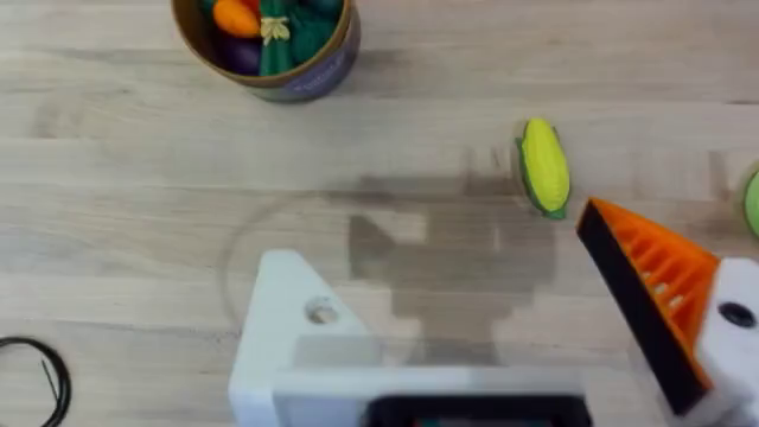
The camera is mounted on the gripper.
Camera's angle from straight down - 8°
